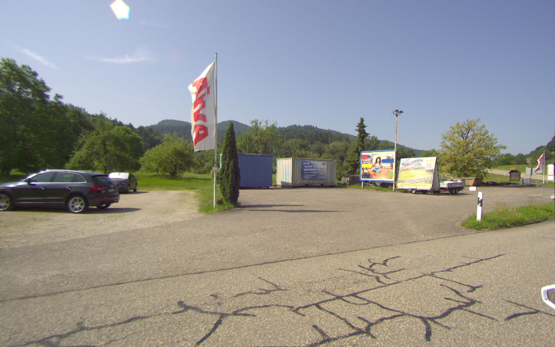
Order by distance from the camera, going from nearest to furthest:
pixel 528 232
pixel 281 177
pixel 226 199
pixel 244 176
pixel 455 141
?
pixel 528 232 → pixel 226 199 → pixel 244 176 → pixel 281 177 → pixel 455 141

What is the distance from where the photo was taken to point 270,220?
9.19 m

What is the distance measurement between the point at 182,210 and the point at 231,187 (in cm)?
225

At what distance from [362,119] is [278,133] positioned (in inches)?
560

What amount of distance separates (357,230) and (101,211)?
32.0 ft

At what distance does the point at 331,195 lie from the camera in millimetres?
17574

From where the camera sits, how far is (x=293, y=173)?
1063 inches

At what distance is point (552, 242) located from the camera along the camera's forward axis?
689 cm

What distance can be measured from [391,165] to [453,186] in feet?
17.9

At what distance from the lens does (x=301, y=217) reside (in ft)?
32.5

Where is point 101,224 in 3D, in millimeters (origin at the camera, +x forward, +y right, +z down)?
(8267, -5175, 1370)

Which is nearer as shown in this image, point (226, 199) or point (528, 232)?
point (528, 232)

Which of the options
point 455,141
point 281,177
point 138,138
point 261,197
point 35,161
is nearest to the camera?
point 261,197

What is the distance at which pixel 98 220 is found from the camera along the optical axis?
896cm

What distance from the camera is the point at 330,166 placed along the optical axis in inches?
1179

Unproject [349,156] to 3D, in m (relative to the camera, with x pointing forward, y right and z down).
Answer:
(37.65, 9.28, -2.48)

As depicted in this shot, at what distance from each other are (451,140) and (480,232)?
4501 cm

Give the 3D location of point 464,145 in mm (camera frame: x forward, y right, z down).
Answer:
(47334, 30844, -4752)

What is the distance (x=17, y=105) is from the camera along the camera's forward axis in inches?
1167

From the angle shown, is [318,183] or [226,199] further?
[318,183]

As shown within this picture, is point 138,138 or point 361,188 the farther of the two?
point 138,138

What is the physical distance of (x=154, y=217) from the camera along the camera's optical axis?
9.43 metres

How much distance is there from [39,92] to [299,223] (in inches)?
1406
